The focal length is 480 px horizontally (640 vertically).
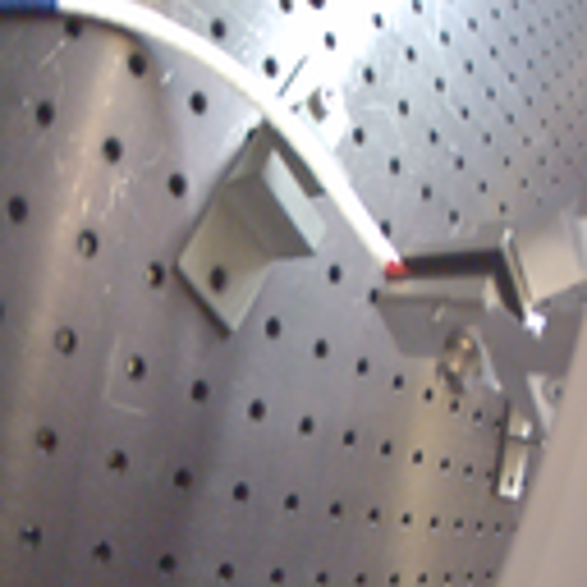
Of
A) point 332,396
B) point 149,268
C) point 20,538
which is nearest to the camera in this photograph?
point 20,538

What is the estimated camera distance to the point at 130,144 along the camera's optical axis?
14.4 centimetres

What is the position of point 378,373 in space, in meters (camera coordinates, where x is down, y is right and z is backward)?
(0.025, 0.035, -0.207)

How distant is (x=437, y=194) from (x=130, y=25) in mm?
158

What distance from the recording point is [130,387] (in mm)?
144

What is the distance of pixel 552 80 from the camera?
0.322m

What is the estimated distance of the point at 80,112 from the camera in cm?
13.4

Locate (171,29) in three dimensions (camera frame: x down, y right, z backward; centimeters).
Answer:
(-6.3, -3.9, -13.8)

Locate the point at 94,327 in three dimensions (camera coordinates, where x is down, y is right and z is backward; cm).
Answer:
(0.7, -6.2, -13.8)

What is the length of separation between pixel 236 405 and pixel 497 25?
244 millimetres

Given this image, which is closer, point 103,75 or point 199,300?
point 103,75

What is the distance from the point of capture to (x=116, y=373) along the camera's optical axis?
0.142 m

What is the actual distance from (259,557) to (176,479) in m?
0.039

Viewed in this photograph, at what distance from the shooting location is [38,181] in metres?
0.127

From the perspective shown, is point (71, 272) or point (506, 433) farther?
point (506, 433)

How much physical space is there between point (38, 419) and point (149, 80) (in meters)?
0.087

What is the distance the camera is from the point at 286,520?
179 millimetres

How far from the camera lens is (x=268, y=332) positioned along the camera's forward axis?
184mm

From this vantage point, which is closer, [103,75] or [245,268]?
[103,75]

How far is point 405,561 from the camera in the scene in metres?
0.221

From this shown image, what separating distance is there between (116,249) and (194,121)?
4.2cm

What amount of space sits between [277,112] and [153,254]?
0.051m

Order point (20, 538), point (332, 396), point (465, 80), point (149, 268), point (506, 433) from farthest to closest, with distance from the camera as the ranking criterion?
point (506, 433) > point (465, 80) > point (332, 396) > point (149, 268) > point (20, 538)
